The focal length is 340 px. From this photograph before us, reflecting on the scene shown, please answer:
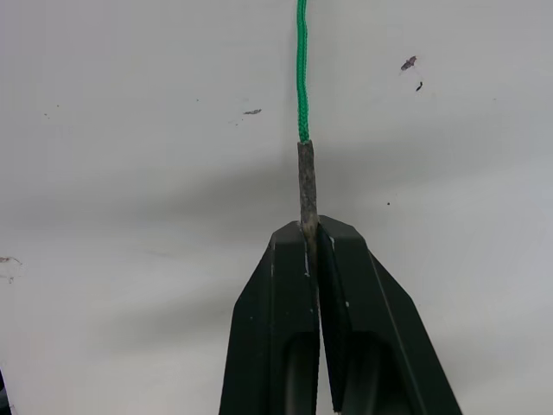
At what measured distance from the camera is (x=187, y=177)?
116mm

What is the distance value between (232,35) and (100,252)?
0.087 metres

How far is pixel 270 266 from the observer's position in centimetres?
7.2

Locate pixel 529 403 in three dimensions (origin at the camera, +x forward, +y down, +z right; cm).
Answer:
(12.3, 7.3, 9.3)

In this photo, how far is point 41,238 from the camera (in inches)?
4.33

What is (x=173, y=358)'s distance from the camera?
0.112 m

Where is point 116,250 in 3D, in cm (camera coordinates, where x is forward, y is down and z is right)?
(11.2, 1.5, -5.4)

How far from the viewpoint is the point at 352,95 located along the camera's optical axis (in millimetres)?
122

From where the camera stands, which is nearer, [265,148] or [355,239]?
[355,239]

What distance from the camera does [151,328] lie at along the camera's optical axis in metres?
0.112

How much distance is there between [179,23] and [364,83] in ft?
0.226

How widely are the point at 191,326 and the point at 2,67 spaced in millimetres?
107

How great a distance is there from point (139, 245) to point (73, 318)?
0.104 ft

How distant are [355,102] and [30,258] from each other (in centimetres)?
12.3

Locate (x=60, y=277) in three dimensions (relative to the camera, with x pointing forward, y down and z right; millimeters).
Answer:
(110, 24, -71)

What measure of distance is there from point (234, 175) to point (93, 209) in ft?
0.159

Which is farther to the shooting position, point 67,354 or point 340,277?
point 67,354

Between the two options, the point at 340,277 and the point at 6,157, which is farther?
the point at 6,157

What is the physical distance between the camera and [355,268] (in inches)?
2.76

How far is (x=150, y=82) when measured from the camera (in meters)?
0.116

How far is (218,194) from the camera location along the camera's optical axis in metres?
0.116
